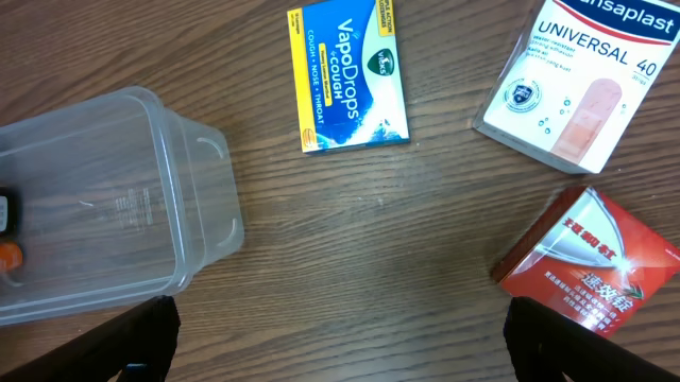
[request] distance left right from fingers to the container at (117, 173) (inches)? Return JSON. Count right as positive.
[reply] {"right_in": -8.4}
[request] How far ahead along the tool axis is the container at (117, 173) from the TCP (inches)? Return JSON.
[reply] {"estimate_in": 9.2}
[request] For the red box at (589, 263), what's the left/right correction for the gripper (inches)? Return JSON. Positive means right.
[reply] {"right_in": 6.3}
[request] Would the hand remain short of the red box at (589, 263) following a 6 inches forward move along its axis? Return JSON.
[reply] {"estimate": false}
